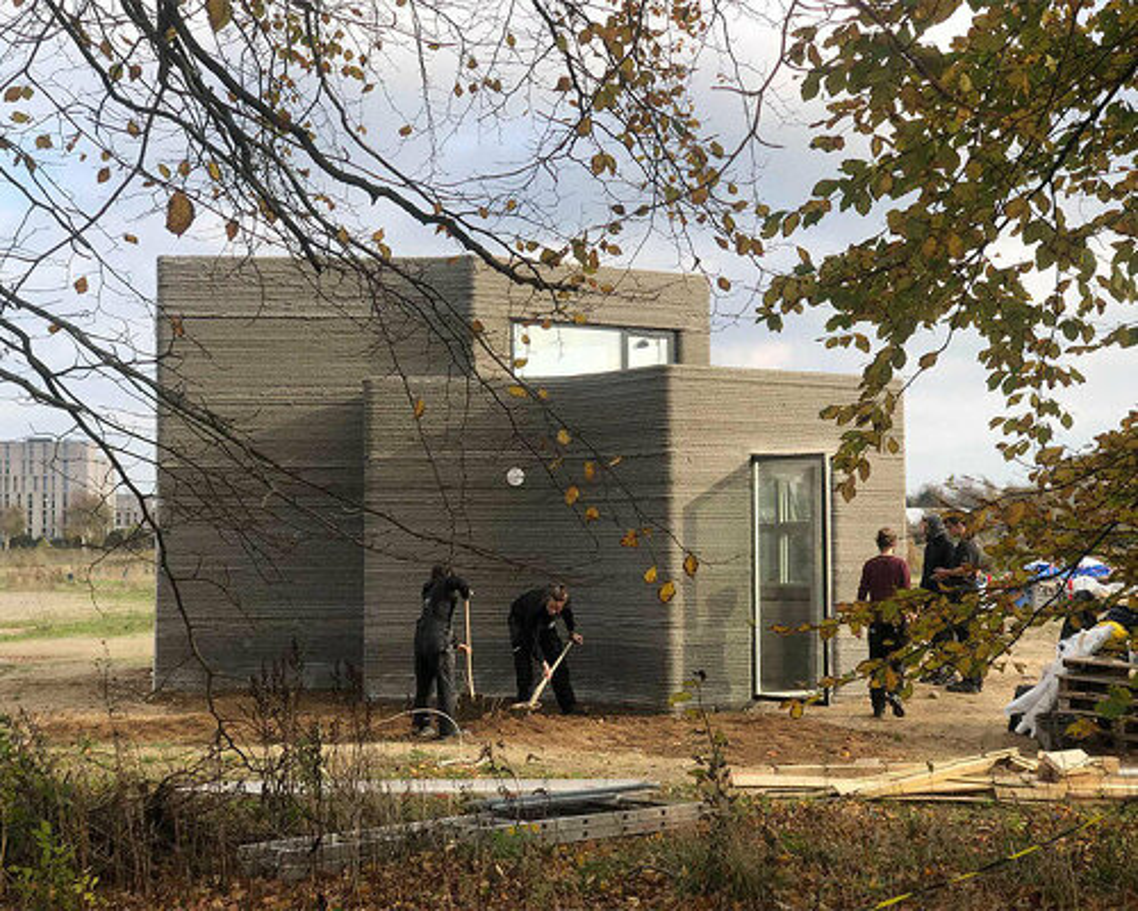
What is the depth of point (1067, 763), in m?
9.703
